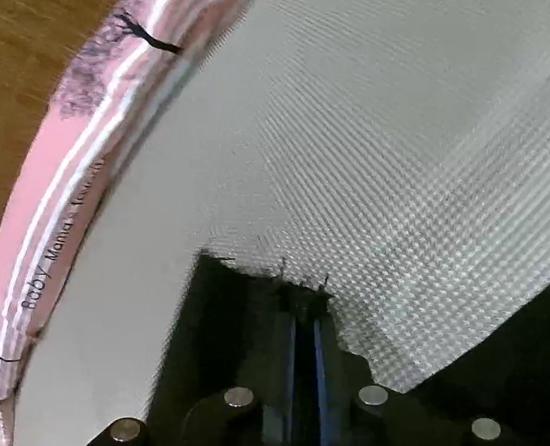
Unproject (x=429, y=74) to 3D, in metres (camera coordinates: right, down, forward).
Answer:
(0.065, -0.064, 0.139)

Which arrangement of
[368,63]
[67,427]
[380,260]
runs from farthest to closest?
[67,427]
[368,63]
[380,260]

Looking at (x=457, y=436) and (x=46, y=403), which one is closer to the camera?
(x=457, y=436)

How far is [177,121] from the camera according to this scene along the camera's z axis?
12.15 inches

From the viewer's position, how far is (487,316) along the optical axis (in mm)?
96

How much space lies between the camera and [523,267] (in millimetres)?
92

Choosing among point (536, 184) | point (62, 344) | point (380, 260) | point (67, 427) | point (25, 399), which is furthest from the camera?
point (25, 399)

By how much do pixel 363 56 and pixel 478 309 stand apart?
0.134m

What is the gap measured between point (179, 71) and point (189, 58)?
15mm

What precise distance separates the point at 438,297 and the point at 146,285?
0.207 m

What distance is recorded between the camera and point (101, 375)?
0.280 m

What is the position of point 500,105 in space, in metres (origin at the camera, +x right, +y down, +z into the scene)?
(0.081, -0.044, 0.112)

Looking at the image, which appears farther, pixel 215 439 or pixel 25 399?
pixel 25 399

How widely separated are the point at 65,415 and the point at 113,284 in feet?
0.643

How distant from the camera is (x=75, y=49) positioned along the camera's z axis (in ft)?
1.287

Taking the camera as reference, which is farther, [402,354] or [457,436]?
[402,354]

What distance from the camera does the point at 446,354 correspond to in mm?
102

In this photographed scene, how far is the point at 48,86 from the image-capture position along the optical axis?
0.414 m

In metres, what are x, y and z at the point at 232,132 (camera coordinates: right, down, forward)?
(-0.028, -0.058, 0.234)

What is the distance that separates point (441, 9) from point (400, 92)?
0.174 feet

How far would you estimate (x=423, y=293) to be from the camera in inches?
4.51

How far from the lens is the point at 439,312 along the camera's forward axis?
0.108 metres

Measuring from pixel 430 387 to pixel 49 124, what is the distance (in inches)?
16.88
